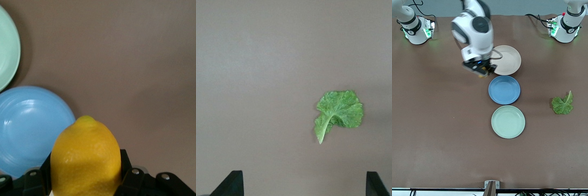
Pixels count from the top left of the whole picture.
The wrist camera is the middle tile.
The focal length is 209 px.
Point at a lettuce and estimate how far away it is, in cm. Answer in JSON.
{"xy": [339, 110], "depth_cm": 59.2}
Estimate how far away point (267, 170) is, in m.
0.641
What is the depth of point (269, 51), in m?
0.582
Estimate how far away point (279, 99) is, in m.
0.605
